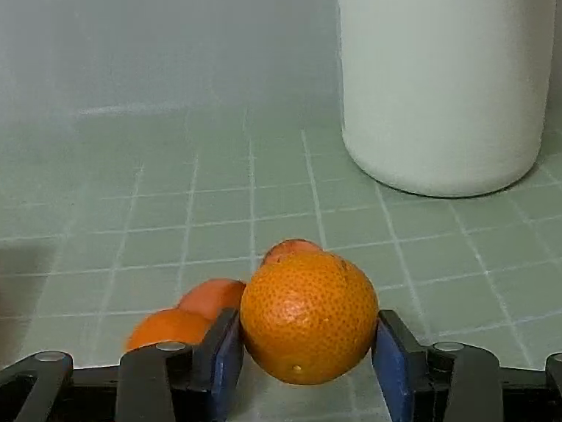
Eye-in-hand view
Camera distance of the orange at (307, 308)? No need to be exact.
13 cm
Is the width of the orange at (307, 308) above 7 cm?
no
